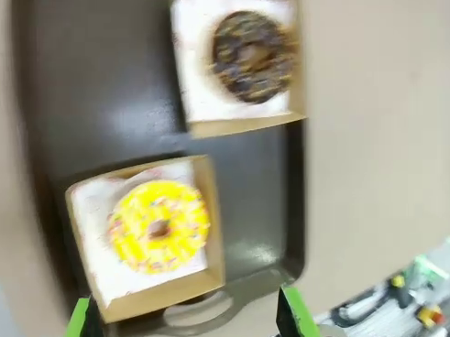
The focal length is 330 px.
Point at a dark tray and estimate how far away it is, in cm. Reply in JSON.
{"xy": [99, 92], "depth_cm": 29.0}
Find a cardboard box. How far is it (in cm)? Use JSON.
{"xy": [185, 288], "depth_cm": 34.7}
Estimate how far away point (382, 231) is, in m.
0.48
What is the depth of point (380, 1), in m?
0.37
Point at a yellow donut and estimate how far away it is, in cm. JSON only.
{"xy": [159, 224], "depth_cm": 31.3}
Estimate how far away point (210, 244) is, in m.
0.35
